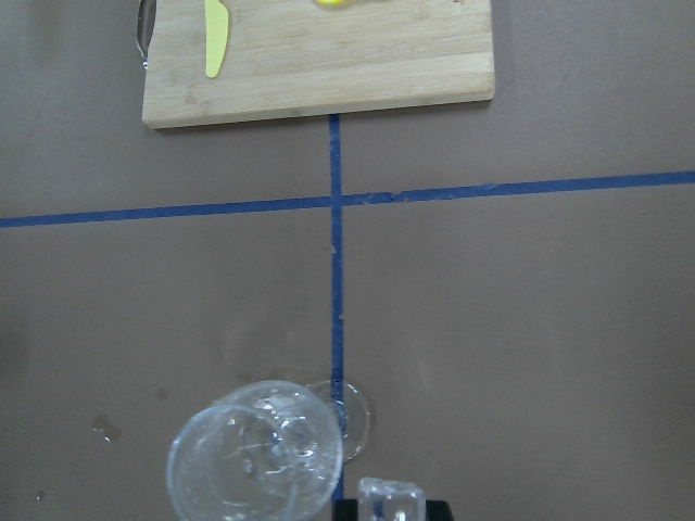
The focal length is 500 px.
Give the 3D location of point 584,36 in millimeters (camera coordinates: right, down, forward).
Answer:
(203, -192, 432)

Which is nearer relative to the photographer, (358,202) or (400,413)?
(400,413)

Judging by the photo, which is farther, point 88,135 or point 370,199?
point 88,135

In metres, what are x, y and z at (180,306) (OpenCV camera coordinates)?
(-0.154, 0.044, 0.459)

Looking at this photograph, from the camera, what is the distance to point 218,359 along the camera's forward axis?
0.44 meters

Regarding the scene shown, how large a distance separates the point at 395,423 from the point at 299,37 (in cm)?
35.4

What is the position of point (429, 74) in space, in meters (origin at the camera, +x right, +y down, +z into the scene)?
(0.070, -0.160, 0.435)

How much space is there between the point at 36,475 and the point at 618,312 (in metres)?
0.52

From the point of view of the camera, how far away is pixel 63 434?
458 millimetres

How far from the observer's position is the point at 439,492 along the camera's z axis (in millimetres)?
389

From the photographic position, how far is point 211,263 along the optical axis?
0.46 m

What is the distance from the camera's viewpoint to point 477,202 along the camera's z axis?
0.42 meters

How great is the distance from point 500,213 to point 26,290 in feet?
1.50

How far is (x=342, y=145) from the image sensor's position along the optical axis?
457 millimetres

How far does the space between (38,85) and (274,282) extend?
0.35m

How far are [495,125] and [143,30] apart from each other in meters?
0.37

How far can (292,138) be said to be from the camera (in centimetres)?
46.8

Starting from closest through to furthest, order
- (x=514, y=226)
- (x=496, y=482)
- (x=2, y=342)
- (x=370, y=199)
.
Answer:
(x=496, y=482) → (x=514, y=226) → (x=370, y=199) → (x=2, y=342)

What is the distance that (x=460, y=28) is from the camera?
0.44 meters

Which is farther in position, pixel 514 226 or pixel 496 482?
pixel 514 226

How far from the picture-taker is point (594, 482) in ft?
1.21

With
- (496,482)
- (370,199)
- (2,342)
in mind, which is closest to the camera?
(496,482)

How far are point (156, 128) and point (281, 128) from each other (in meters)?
0.13
